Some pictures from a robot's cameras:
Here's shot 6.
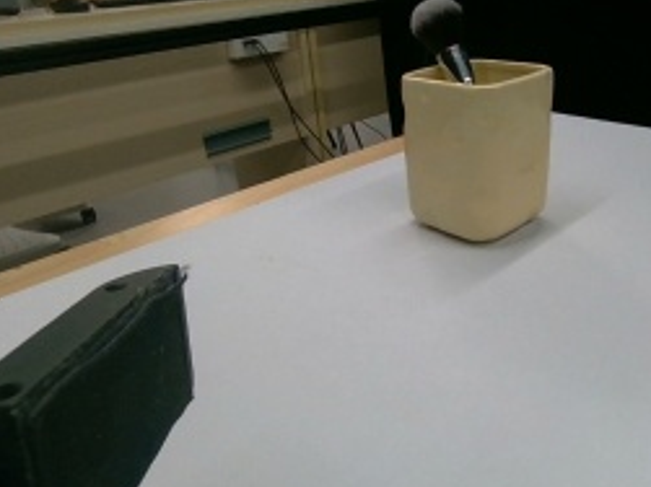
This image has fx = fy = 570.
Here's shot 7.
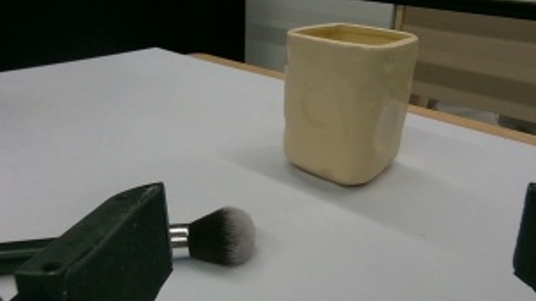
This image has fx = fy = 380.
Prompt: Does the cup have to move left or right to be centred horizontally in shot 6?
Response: left

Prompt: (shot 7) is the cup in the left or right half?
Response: right

